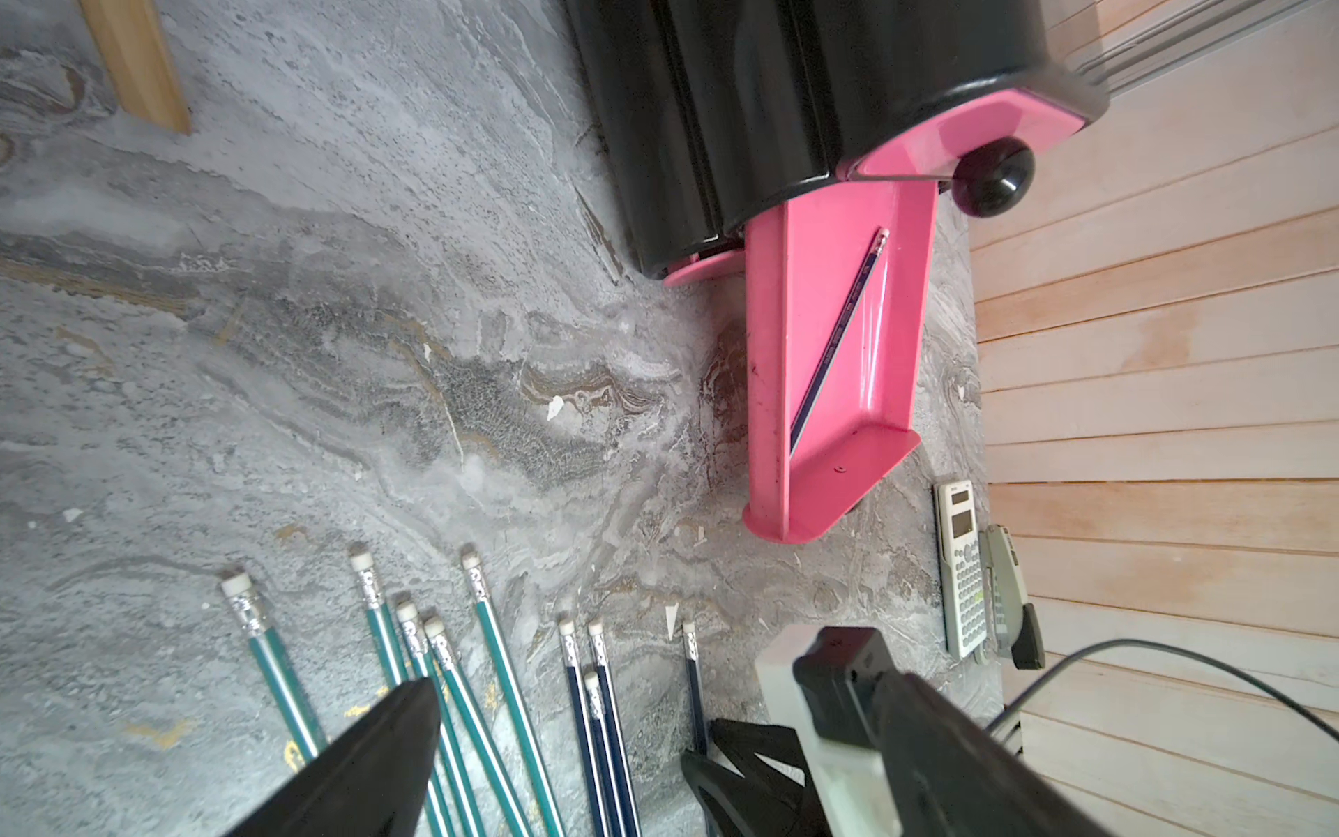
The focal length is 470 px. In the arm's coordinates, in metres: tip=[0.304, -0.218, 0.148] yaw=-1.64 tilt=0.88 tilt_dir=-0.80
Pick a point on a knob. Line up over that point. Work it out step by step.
Knob: pixel (992, 176)
Spot straight below the gripper: (460, 593)
Error right in the image ≈ 0.164 m
Error up in the image ≈ 0.165 m
Image right, in the arm's axes = (cos(yaw), sin(yaw)) = (cos(-1.64), sin(-1.64)) = (-0.069, -0.998)
Image up, in the arm's axes = (-sin(yaw), cos(yaw)) = (0.998, -0.069)
Move = error right × image right + error up × image up = 0.164 × (-0.069, -0.998) + 0.165 × (0.998, -0.069) = (0.153, -0.175) m
Goal = tip + move = (0.304, -0.218) + (0.153, -0.175) = (0.457, -0.393) m
Distance to move = √(0.153² + (-0.175)²) = 0.232 m
Lined up before the move (within 0.02 m)? 0.232 ≥ 0.02, so no
